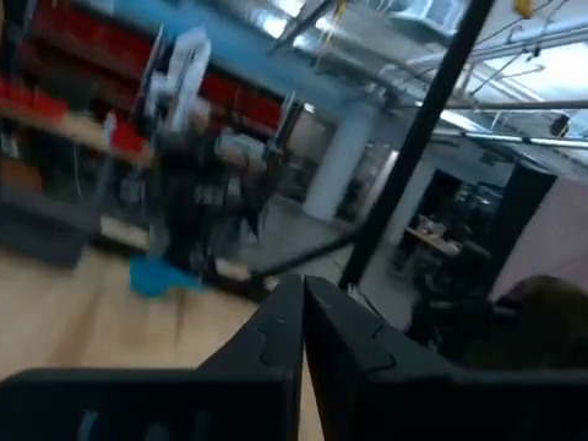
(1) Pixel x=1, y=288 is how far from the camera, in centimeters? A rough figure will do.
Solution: ~50 centimeters
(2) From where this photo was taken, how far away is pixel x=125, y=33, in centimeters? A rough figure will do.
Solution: ~348 centimeters
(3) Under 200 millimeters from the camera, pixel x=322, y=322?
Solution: yes
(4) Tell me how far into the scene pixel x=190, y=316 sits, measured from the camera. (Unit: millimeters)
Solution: ~660 millimeters
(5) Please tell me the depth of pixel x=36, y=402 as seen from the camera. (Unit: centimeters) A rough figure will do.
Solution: ~3 centimeters
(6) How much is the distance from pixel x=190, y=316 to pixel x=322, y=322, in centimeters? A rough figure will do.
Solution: ~63 centimeters
